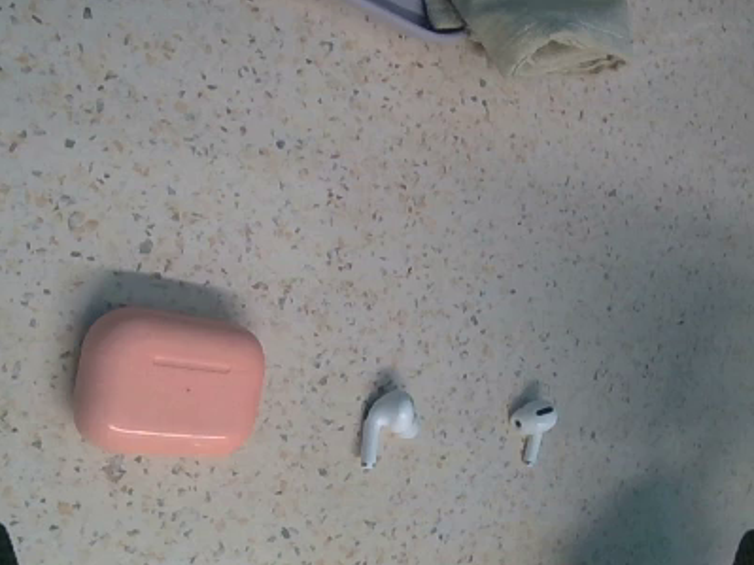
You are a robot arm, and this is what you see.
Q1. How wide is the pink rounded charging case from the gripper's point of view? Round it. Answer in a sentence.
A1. It's about 6 cm across.

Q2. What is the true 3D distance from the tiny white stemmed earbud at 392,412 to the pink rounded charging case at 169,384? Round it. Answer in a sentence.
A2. I'd say 10 cm.

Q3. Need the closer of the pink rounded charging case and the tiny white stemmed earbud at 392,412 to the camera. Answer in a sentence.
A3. The pink rounded charging case is in front.

